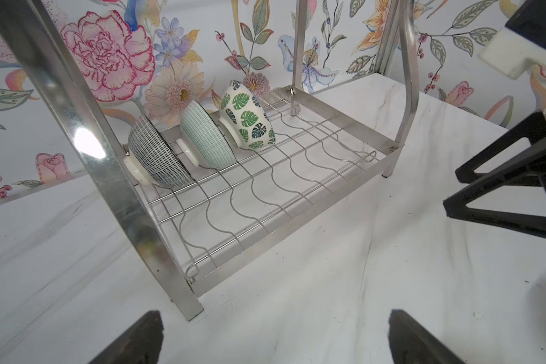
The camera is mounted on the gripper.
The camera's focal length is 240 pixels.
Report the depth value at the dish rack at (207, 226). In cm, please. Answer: 36.5 cm.
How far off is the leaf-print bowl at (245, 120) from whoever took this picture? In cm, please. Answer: 36.5 cm.
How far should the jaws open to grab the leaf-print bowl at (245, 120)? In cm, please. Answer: 6.5 cm.
